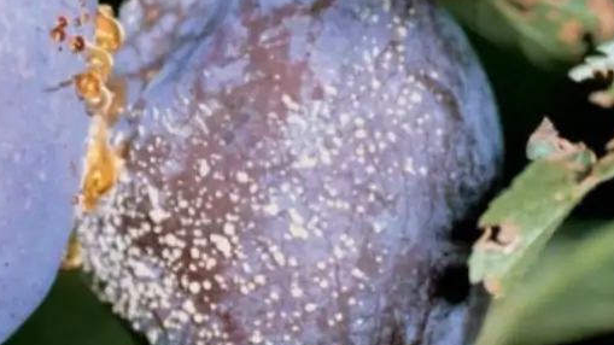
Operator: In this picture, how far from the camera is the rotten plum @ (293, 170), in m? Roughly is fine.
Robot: Approximately 0.18 meters.
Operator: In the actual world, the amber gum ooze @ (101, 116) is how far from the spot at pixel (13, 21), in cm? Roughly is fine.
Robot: Approximately 2 centimeters.
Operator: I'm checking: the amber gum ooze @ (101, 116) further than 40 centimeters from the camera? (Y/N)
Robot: N.
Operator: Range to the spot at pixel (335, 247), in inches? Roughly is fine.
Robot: Approximately 7 inches.
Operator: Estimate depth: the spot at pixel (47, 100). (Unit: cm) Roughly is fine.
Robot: Approximately 17 centimeters.
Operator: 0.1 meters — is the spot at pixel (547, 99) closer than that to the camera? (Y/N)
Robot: N.
